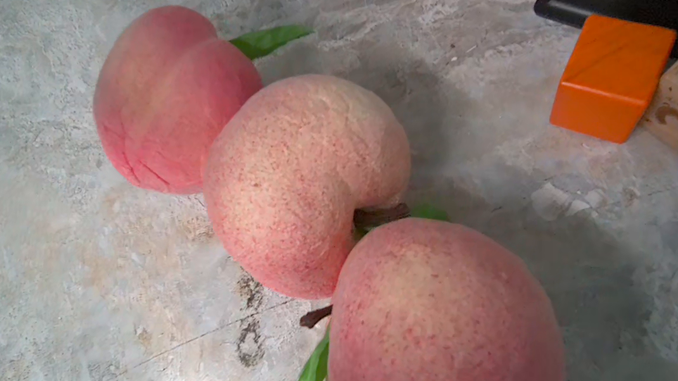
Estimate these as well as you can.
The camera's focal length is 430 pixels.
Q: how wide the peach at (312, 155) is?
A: Approximately 7.2 cm.
